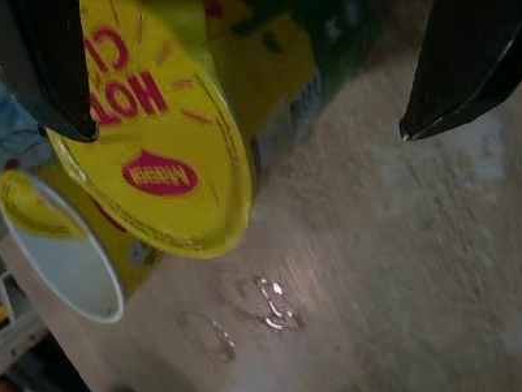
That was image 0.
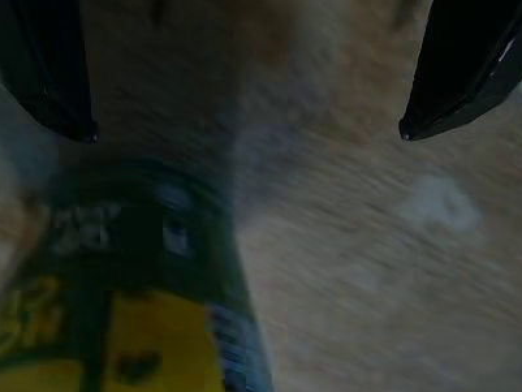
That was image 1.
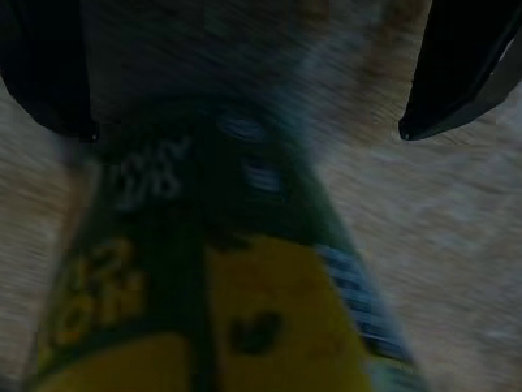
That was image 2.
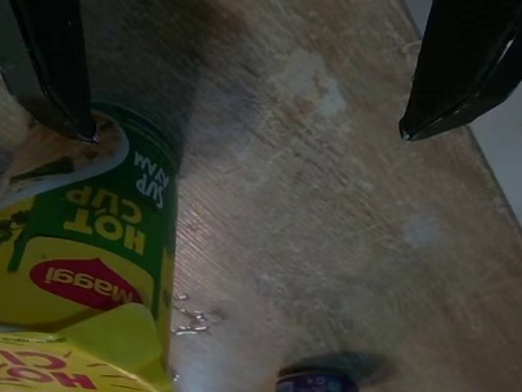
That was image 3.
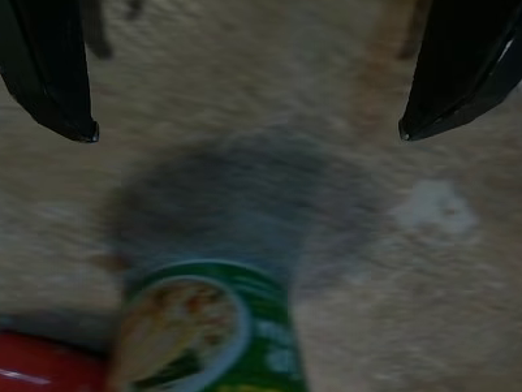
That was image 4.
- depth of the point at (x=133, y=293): 19.5cm
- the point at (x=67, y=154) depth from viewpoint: 14.8cm
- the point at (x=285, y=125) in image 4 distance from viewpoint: 14.8cm
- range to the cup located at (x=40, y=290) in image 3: 13.7cm
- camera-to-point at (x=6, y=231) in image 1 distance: 16.9cm
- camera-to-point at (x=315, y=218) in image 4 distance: 17.9cm
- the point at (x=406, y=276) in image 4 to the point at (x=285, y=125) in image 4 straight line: 9.5cm
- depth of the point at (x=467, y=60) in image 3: 8.7cm
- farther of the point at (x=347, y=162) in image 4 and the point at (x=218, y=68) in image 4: the point at (x=347, y=162) in image 4
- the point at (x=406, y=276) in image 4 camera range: 21.0cm
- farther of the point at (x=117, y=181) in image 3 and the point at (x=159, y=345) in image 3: the point at (x=117, y=181) in image 3
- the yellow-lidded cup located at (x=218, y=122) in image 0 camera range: 11.8cm
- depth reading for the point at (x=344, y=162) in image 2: 16.1cm
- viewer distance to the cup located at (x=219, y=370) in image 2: 7.0cm
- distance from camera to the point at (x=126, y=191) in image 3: 17.8cm
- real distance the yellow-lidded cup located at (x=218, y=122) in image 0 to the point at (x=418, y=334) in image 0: 19.4cm
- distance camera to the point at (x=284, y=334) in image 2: 7.8cm
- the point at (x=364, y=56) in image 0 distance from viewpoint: 19.4cm
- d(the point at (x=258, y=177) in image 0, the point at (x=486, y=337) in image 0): 16.8cm
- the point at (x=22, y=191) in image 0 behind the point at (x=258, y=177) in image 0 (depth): 11.9cm
